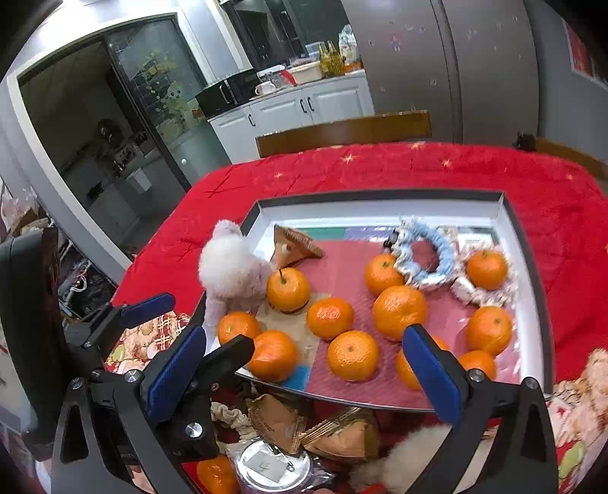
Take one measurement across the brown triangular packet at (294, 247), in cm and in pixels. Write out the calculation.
Actual size ≈ 5.0 cm
Edges: (274, 246), (322, 250)
Size in pixels = sqrt((322 - 274)^2 + (250 - 246)^2) = 48 px
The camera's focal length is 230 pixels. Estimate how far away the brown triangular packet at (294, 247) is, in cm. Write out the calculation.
Distance = focal length * actual size / size in pixels = 230 * 5.0 / 48 = 24.0 cm
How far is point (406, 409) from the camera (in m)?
0.106
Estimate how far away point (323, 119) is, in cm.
140.0
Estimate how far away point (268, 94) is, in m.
1.385
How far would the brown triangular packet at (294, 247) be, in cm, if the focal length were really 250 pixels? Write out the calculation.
Distance = focal length * actual size / size in pixels = 250 * 5.0 / 48 = 26.0 cm
